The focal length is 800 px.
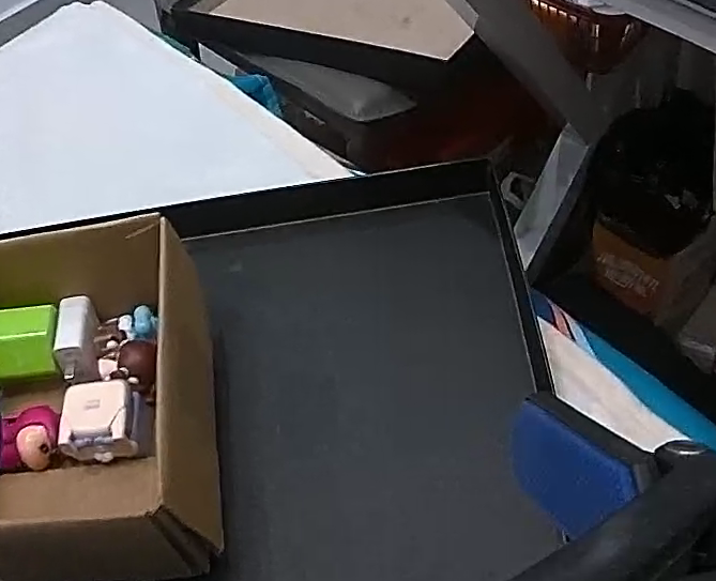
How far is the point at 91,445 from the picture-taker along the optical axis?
0.424 meters

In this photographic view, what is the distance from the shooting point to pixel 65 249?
1.514ft

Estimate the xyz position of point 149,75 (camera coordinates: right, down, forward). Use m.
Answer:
(-0.196, -0.203, 0.715)

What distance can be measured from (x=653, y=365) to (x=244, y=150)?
17.35 inches

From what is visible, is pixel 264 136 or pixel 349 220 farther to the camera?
pixel 264 136

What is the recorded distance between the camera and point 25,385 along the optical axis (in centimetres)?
48.5

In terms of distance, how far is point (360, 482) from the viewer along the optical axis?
439 millimetres

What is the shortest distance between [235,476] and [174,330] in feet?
0.318

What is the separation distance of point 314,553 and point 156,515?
0.109 meters

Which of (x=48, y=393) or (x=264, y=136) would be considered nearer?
(x=48, y=393)

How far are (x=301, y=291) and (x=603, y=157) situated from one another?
43.6 centimetres

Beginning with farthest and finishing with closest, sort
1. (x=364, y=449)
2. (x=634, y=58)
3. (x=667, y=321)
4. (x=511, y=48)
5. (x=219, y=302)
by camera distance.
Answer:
(x=667, y=321) → (x=634, y=58) → (x=511, y=48) → (x=219, y=302) → (x=364, y=449)

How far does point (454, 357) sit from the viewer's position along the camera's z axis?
1.577 feet

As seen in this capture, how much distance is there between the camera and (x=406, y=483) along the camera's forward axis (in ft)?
1.429

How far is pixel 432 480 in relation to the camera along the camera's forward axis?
0.436 m

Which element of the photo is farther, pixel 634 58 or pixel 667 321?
pixel 667 321

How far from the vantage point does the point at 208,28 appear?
0.761 meters

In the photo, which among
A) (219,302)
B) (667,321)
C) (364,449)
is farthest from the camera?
(667,321)

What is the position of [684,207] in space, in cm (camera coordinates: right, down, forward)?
(35.2, -8.2, 80.1)

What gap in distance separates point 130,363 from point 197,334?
0.047 metres

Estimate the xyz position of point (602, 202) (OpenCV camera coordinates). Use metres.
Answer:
(0.266, -0.090, 0.831)

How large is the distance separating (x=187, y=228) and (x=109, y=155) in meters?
0.146

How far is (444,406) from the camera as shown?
1.517 feet
